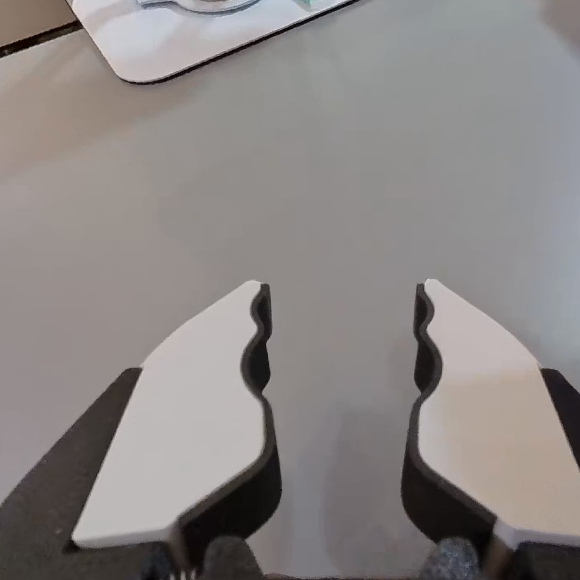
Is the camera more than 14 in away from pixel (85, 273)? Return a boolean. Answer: false
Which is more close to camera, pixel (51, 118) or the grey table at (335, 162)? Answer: grey table at (335, 162)
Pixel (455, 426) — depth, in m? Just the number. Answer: 0.074
